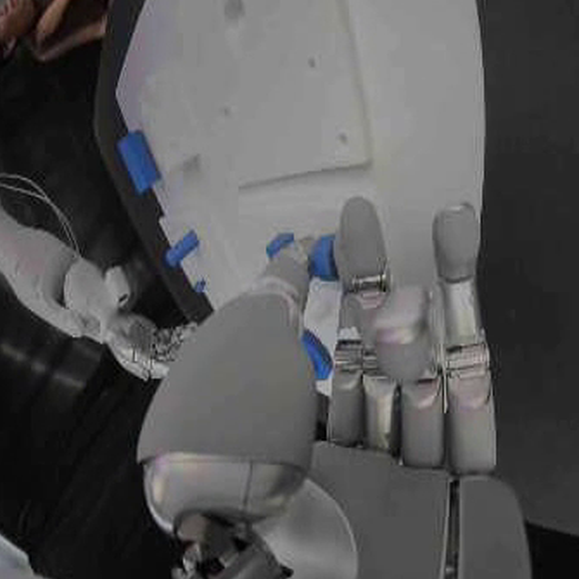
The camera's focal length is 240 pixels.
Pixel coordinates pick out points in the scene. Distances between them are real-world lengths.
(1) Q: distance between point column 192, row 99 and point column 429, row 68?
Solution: 16.2cm
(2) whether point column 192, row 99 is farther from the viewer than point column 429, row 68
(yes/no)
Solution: yes
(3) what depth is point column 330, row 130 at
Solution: 9.7cm
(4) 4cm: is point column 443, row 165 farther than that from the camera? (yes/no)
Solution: yes
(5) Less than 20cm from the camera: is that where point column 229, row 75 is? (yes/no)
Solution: yes
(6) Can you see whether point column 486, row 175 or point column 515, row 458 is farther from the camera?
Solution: point column 515, row 458
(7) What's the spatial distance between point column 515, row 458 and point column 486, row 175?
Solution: 20.1cm
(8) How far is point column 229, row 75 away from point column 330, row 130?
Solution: 7.4cm
